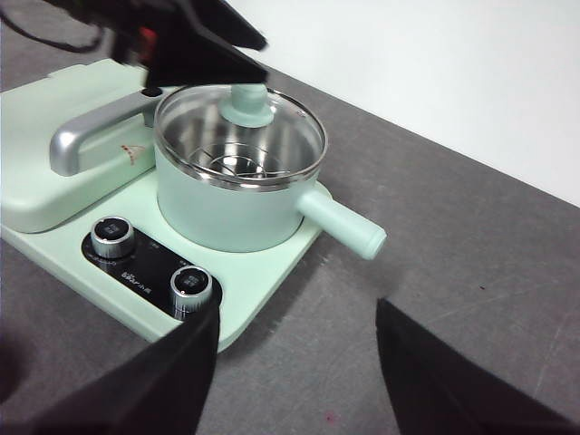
Prompt: Length of the straight line joining the grey desk located at (471, 254) and the point at (76, 417) (m)? No need to be exact. Number only.
Response: 0.54

Prompt: Camera distance of the steamer located at (237, 201) (m)? No need to be exact. Number only.
Response: 0.34

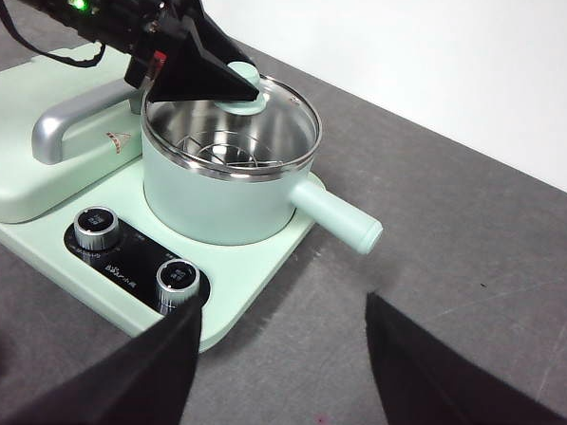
Prompt: Length of the straight line joining the point at (183, 27) and the point at (96, 349) (m)? No need to be exact. Number only.
Response: 0.26

Prompt: Camera distance of the point at (183, 27) (m)? No need to be exact. Number only.
Response: 0.31

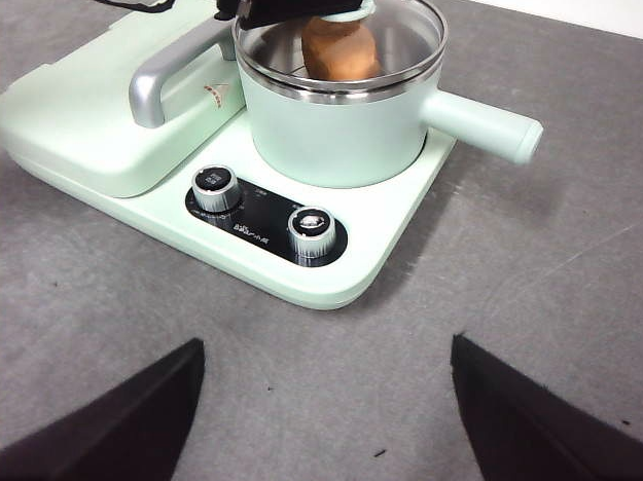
Prompt: Length of the straight line joining the point at (49, 436) and the grey table located at (566, 284) (m)? No need to be exact. Number only.
Response: 0.38

Prompt: Camera distance of the grey table located at (566, 284) (m)? No need to be exact. Number only.
Response: 0.37

